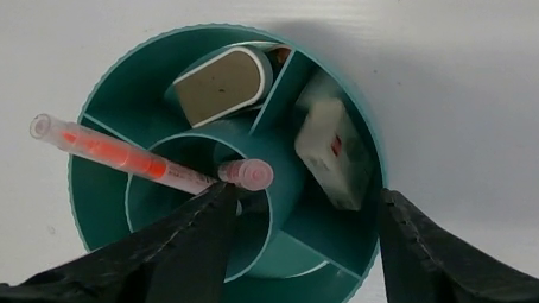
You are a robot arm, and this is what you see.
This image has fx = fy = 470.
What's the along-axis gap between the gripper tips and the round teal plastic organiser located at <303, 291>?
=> roughly 0.7 in
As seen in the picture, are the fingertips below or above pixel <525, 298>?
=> above
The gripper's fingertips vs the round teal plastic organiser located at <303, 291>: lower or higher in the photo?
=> higher
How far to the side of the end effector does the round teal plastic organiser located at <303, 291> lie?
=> 0.2 in to the left
